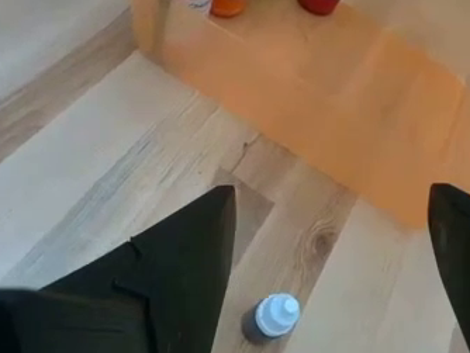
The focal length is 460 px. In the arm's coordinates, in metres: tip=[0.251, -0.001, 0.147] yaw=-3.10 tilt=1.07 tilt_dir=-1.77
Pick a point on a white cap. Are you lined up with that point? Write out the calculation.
White cap: pixel (277, 312)
Spot straight below the gripper: (195, 347)
Error right in the image ≈ 0.027 m
Error up in the image ≈ 0.008 m
Image right, in the arm's axes = (cos(yaw), sin(yaw)) = (cos(-3.10), sin(-3.10)) = (-0.999, -0.042)
Image up, in the arm's axes = (-sin(yaw), cos(yaw)) = (0.042, -0.999)
Move = error right · image right + error up · image up = 0.027 · (-0.999, -0.042) + 0.008 · (0.042, -0.999) = (-0.027, -0.009) m
Goal = tip + move = (0.251, -0.001) + (-0.027, -0.009) = (0.224, -0.010) m
Length of the move = √((-0.027)² + (-0.009)²) = 0.028 m
Lined up (within 0.02 m)? 0.028 ≥ 0.02, so no
